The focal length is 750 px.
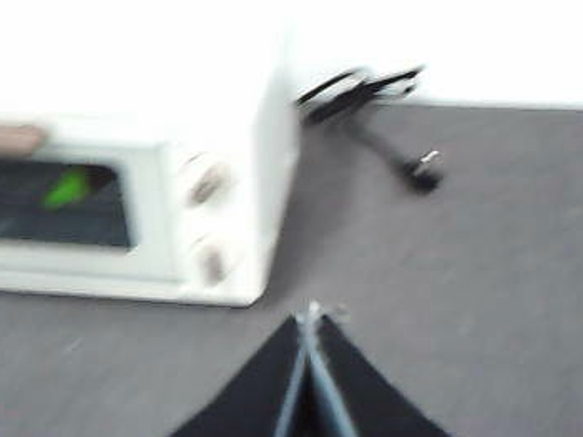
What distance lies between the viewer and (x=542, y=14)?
0.805 m

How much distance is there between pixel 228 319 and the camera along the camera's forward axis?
25.02 inches

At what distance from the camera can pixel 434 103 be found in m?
0.895

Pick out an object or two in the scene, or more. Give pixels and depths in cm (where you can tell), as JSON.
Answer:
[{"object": "eggplant", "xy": [70, 186], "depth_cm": 57.5}, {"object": "oven", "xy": [32, 166]}]

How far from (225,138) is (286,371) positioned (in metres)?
0.417

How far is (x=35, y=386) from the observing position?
1.923 ft

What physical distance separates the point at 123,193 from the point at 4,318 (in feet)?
0.576

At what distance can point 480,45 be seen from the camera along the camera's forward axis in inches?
33.06

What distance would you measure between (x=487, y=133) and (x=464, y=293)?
0.262 meters

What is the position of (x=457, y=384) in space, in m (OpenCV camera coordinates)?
(0.127, 0.127, 0.576)

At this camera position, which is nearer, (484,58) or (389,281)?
(389,281)

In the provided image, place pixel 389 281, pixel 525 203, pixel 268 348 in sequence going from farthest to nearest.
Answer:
pixel 525 203 → pixel 389 281 → pixel 268 348

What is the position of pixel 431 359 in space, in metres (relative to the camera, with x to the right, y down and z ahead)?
(0.111, 0.112, 0.596)

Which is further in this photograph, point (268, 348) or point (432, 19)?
point (432, 19)

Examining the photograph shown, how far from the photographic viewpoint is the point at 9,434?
0.553m

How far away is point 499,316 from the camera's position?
63.0 centimetres

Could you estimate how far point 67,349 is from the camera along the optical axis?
0.614 meters

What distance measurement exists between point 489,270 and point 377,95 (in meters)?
0.273
